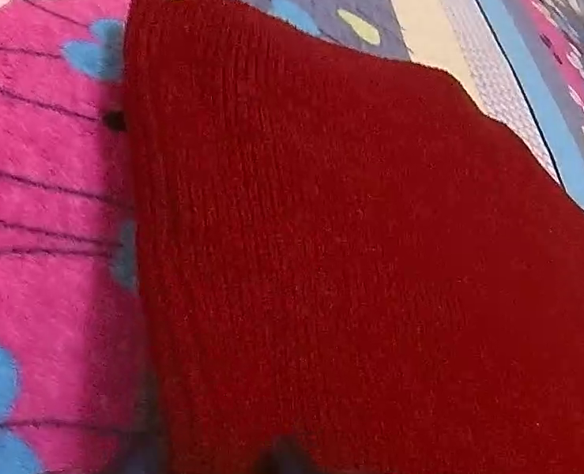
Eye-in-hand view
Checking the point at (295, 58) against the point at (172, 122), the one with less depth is the point at (172, 122).
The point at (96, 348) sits 20.4 cm from the camera.
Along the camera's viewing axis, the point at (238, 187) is 22.9 cm out.
